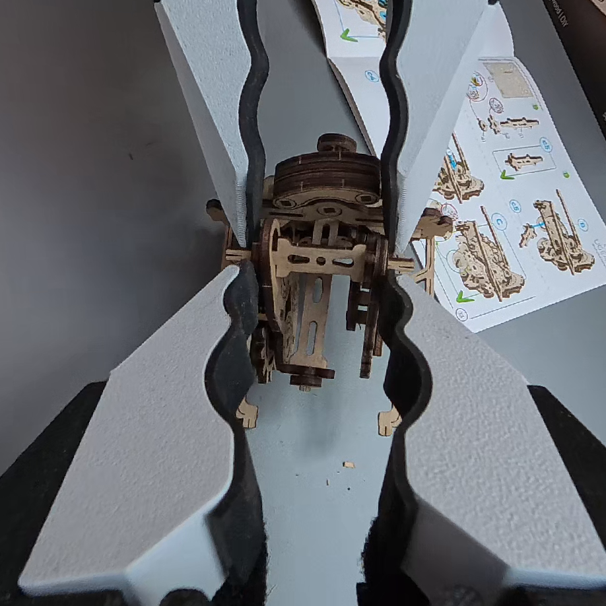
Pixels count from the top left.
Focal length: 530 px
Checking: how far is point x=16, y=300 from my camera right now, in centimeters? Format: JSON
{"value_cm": 17.4}

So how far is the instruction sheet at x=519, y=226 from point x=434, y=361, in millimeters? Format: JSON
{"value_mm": 208}

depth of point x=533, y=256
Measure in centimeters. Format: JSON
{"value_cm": 27.2}

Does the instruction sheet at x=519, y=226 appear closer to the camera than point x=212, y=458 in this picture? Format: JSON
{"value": false}

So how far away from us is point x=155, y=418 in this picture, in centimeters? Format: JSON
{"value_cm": 8.6}

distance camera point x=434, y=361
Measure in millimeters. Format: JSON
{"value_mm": 95}

